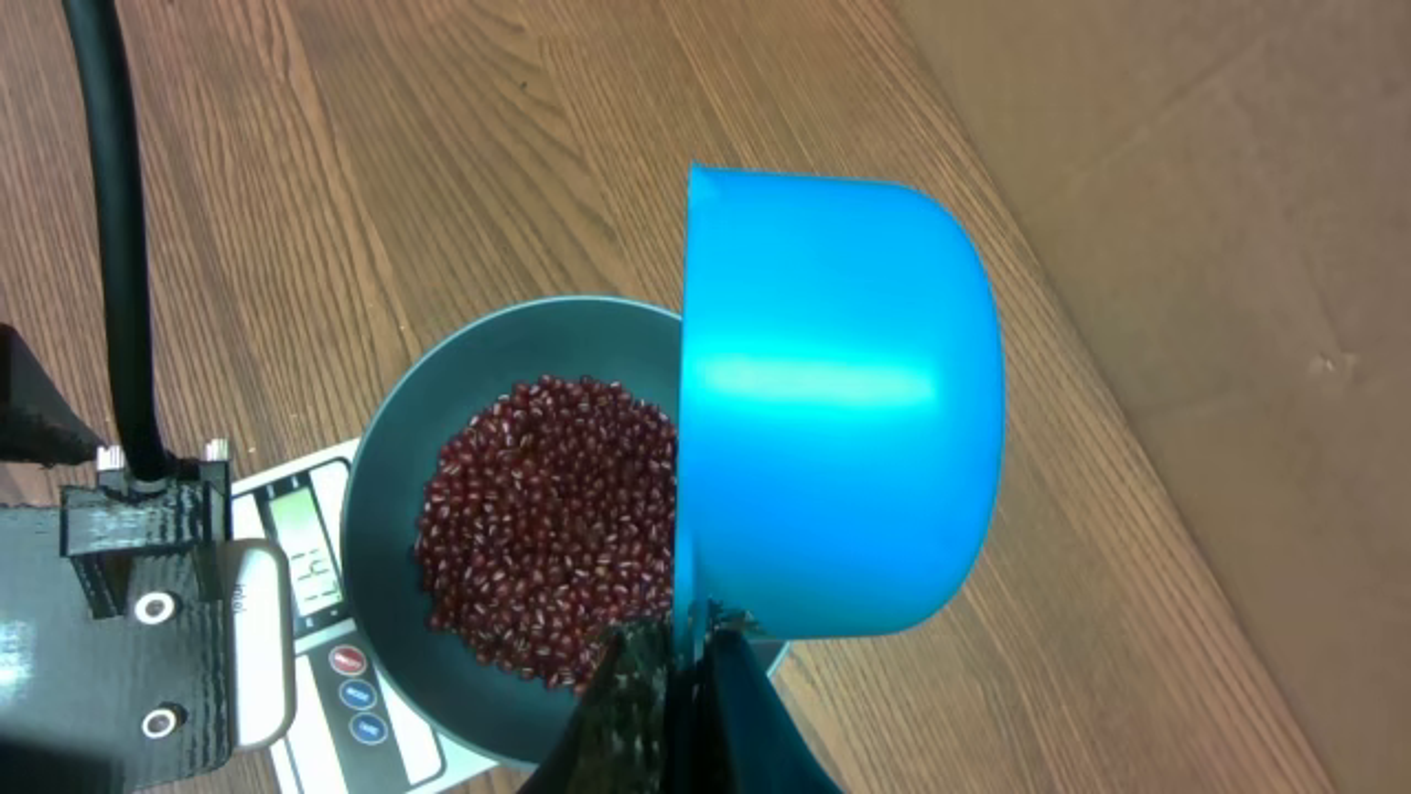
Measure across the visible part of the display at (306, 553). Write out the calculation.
Real size ≈ 5.2 cm
Edges: (289, 493), (322, 608)
Apparent size = √((322 - 289)² + (608 - 493)²) = 120 px
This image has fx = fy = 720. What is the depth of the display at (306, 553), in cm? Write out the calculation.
Distance = focal length × real size / apparent size = 720 × 5.2 / 120 = 31.2 cm
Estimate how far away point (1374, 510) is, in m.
0.339
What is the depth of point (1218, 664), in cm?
40.4
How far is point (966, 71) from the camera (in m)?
0.468
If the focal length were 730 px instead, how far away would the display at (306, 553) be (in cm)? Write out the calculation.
Distance = focal length × real size / apparent size = 730 × 5.2 / 120 = 31.6 cm
